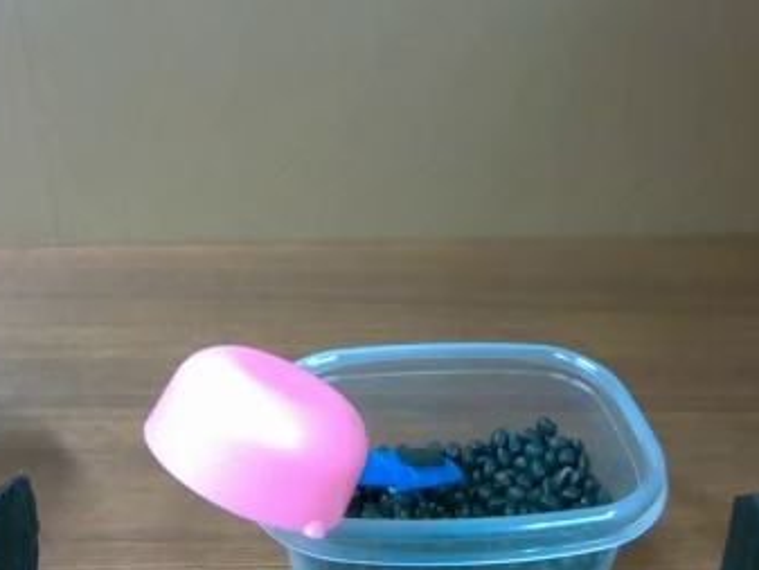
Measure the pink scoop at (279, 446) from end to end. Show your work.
True span ≈ 6.7 cm
Endpoints: (165, 389), (354, 484)
Span in pixels = √((354 − 165)² + (484 − 389)²) = 212 px
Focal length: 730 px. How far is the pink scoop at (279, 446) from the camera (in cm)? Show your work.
Distance = focal length × true span / span in pixels = 730 × 6.7 / 212 = 23.1 cm
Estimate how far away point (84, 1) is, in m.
0.547
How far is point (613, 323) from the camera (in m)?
0.515
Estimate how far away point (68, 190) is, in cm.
60.9
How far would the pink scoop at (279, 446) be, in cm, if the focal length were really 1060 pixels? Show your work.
Distance = focal length × true span / span in pixels = 1060 × 6.7 / 212 = 33.5 cm
